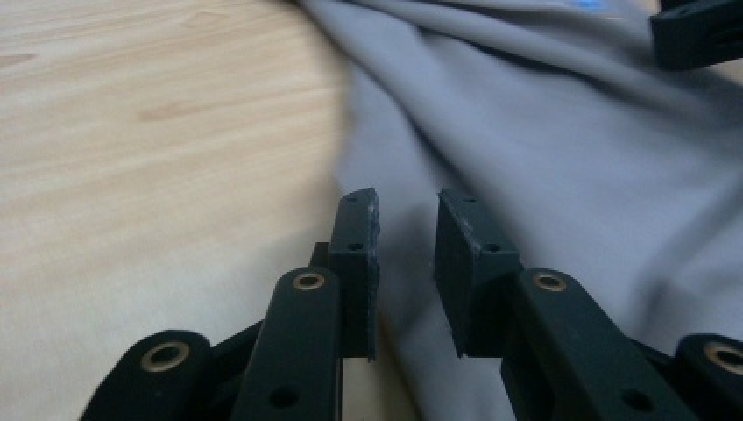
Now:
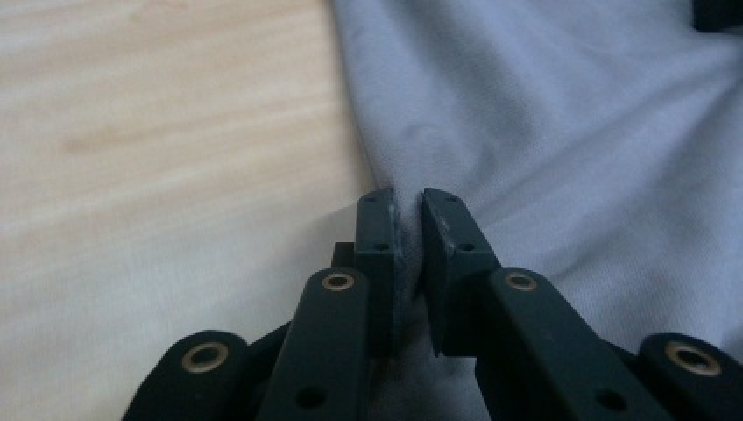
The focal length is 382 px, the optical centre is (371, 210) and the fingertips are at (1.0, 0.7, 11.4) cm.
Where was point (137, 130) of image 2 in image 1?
[193, 106]
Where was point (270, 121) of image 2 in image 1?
[295, 102]
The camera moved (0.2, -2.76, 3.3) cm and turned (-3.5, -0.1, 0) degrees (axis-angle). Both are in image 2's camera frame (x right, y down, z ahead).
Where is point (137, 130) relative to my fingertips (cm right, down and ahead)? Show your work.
Match in image 1: (193, 106)
Lens distortion: small
Without the rotation = (193, 106) rotated by (3.5, 0.1, 0) degrees = (190, 81)
Shift in x = 190 - 137 = 53 px
Pixels from centre = 190 - 371 = -181 px
Depth = (focal length * move right - pixels from centre * move ahead) / shift = (382 * 0.2 - (-181) * 3.3) / 53 = (76.4 - (-597.3)) / 53 = 673.7 / 53 = 12.7 cm
Right of the camera = (x - centre x) * depth / focal length = (137 - 371) * 12.7 / 382 = -7.8 cm
Down from the camera = (y - centre y) * depth / focal length = (130 - 210) * 12.7 / 382 = -2.7 cm
Offset = (right, down, depth) - fingertips = (-7.8, -2.7, 12.7) - (1.0, 0.7, 11.4) = (-8.8, -3.4, 1.3) cm
Would the fingertips close on that exact spot? no
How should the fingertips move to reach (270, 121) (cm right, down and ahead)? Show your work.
Match in image 1: (295, 102)
Lens distortion: small
Without the rotation = (295, 102) rotated by (3.5, 0.1, 0) degrees = (294, 76)
Shift in y = 76 - 121 = -45 px
Pixels from centre = 76 - 210 = -134 px
Depth = (focal length * move down - pixels from centre * move ahead) / shift = (382 * (-2.76) - (-134) * 3.3) / (-45) = (-1054.32 - (-442.2)) / (-45) = -612.12 / (-45) = 13.6 cm
Right of the camera = (x - centre x) * depth / focal length = (270 - 371) * 13.6 / 382 = -3.6 cm
Down from the camera = (y - centre y) * depth / focal length = (121 - 210) * 13.6 / 382 = -3.2 cm
Offset = (right, down, depth) - fingertips = (-3.6, -3.2, 13.6) - (1.0, 0.7, 11.4) = (-4.6, -3.9, 2.2) cm
Would the fingertips close on that exact spot? no
